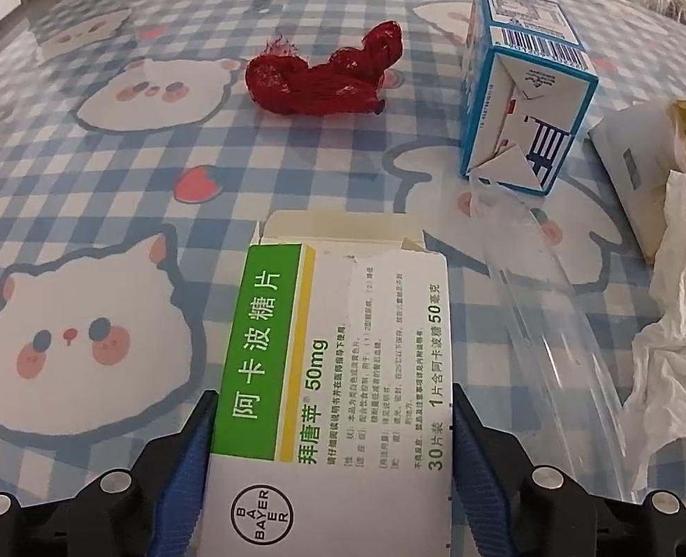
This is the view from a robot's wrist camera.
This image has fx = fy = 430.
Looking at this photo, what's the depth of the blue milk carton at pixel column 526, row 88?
13.3 cm, roughly.
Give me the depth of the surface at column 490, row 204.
The surface at column 490, row 204 sits about 17.0 cm away.
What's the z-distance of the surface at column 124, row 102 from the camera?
I'd estimate 21.4 cm.
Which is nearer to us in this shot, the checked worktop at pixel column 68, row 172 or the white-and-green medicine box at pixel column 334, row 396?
The white-and-green medicine box is closer to the camera.
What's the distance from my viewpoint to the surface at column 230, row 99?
Close to 20.9 cm.
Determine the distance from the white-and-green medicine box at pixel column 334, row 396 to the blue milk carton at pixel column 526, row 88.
approx 12.2 cm
